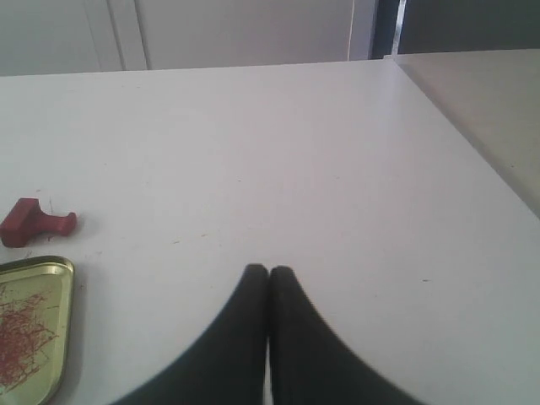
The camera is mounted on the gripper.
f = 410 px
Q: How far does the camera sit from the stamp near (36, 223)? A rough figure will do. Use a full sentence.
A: Relative to the camera, the stamp near (36, 223) sits at a depth of 38cm.
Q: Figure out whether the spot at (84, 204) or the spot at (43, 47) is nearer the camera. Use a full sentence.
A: Comparing how far the spot at (43, 47) and the spot at (84, 204) are from the camera, the nearer is the spot at (84, 204).
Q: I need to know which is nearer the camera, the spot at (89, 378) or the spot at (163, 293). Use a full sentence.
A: Comparing the spot at (89, 378) with the spot at (163, 293), the nearer to the camera is the spot at (89, 378).
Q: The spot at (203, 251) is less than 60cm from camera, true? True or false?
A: True.
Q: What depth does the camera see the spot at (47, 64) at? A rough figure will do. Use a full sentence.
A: The camera sees the spot at (47, 64) at a depth of 89cm.
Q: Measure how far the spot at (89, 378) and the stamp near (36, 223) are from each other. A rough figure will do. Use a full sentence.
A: The distance of the spot at (89, 378) from the stamp near (36, 223) is about 17cm.
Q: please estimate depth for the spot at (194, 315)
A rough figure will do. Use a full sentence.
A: The picture puts the spot at (194, 315) at a depth of 31cm.
